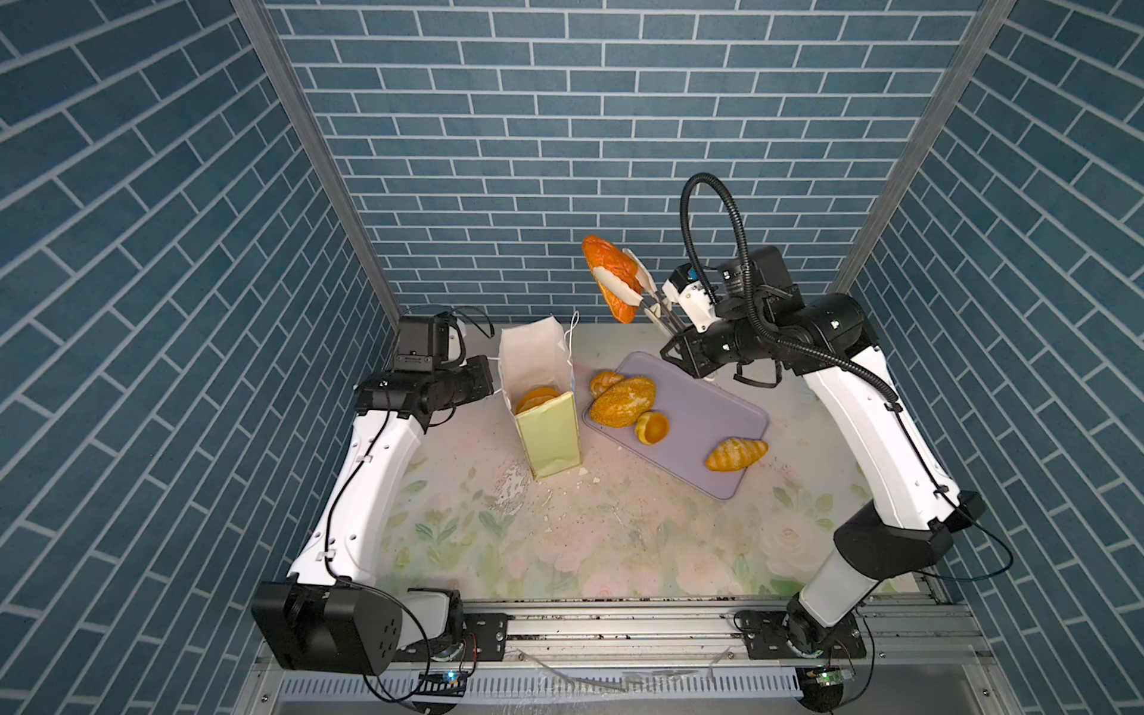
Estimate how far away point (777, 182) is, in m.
0.962
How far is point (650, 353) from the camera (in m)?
1.190
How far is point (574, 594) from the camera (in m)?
0.799
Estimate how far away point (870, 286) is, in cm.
106.8
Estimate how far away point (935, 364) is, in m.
0.853
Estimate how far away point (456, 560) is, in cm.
84.1
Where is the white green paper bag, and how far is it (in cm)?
(536, 354), 93.2 cm
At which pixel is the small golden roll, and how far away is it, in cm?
(600, 383), 104.3 cm
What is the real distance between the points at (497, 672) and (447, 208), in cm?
92.8
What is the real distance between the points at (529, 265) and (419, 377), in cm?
66.6
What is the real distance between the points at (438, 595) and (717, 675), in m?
0.470
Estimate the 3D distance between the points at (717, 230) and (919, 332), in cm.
47.8
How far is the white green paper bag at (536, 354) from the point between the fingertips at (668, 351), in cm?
34.4
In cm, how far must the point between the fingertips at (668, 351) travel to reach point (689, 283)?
13.5
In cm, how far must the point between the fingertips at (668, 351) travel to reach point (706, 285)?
14.0
